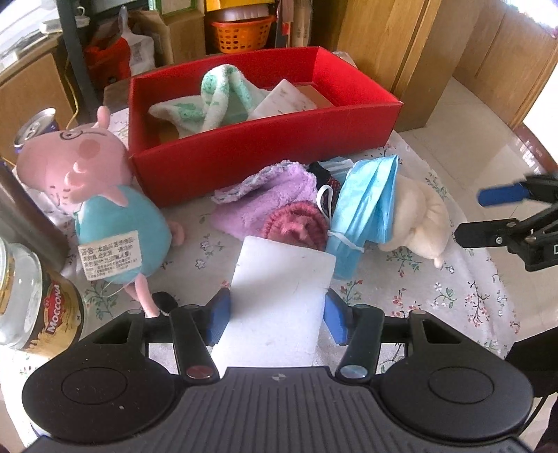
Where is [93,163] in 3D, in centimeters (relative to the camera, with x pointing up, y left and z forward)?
(5.1, 13.1, 14.6)

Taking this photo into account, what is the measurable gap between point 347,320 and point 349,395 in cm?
5.1

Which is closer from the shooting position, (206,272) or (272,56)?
(206,272)

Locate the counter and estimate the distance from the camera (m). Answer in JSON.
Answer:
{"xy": [453, 299], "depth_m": 0.229}

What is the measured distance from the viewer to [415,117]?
2.467 ft

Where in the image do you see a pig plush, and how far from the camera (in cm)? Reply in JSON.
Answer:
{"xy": [101, 206], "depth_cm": 15.1}

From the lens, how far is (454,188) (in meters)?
0.698

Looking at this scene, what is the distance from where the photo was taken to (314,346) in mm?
135

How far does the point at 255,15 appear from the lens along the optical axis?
597mm

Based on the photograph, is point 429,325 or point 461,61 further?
point 461,61

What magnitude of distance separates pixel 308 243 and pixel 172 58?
73.0 centimetres

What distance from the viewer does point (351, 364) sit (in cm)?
6.3

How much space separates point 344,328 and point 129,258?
143 millimetres

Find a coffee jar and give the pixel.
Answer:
[42,307]

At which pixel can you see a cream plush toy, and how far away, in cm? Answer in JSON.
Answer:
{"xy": [418, 216], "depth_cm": 20.5}

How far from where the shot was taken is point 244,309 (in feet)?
0.461

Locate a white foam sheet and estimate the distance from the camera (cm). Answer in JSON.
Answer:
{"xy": [282, 289], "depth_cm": 14.4}

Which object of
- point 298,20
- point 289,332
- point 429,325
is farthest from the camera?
point 298,20

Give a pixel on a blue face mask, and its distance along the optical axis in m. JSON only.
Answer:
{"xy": [366, 206], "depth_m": 0.180}

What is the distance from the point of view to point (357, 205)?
180mm

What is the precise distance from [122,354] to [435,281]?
0.905ft

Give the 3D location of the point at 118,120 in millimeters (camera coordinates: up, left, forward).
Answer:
(173, 242, 310)

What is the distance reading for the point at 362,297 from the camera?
0.223 m
